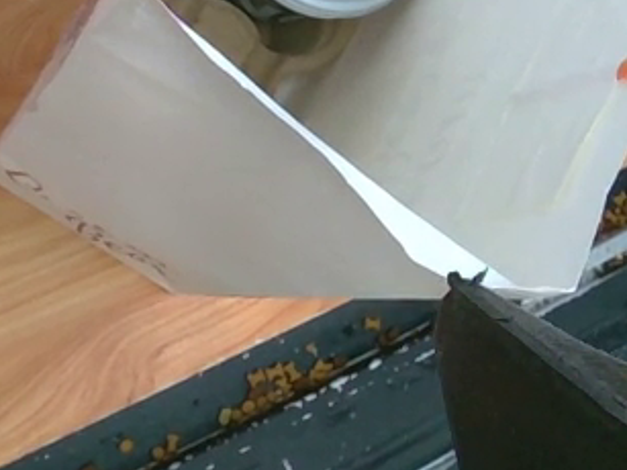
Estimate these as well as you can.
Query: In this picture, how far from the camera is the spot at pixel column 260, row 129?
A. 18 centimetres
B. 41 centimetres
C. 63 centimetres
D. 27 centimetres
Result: A
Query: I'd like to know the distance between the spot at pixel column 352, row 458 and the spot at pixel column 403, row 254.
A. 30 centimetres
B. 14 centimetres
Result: A
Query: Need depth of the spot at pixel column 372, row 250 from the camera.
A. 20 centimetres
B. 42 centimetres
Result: A
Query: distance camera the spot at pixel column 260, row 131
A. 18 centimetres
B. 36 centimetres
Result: A
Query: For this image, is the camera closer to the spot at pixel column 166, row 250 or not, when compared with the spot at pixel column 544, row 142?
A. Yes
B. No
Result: B
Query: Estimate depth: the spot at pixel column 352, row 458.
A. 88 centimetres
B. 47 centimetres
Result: B
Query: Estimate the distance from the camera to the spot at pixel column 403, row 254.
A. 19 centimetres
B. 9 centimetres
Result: A
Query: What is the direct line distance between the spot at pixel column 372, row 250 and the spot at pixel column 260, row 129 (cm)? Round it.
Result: 4 centimetres
